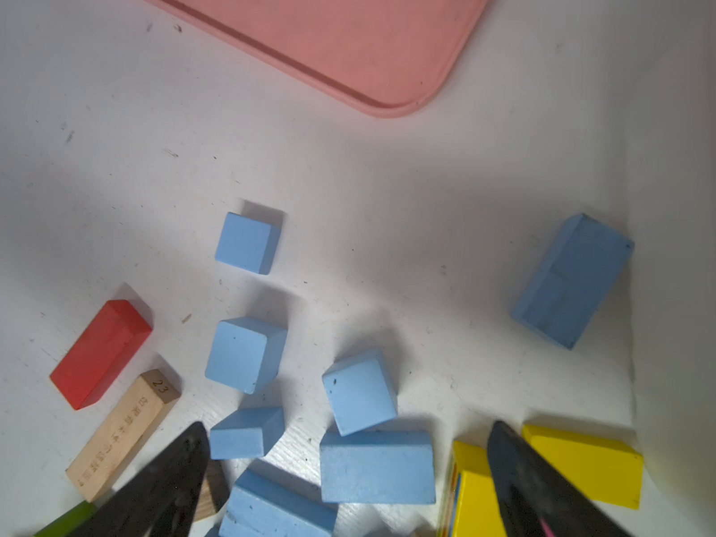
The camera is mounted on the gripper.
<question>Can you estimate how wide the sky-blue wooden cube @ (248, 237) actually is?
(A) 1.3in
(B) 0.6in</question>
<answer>A</answer>
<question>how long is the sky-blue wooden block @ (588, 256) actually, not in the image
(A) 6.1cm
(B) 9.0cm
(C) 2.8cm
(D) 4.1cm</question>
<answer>A</answer>
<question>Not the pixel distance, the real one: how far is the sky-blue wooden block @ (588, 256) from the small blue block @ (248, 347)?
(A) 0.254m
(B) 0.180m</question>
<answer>B</answer>
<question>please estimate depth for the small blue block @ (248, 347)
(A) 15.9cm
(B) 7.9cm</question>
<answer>A</answer>
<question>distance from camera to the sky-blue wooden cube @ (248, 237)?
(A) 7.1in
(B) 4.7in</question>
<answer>A</answer>
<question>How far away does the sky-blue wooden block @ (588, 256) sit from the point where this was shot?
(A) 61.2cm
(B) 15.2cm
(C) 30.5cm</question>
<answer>B</answer>
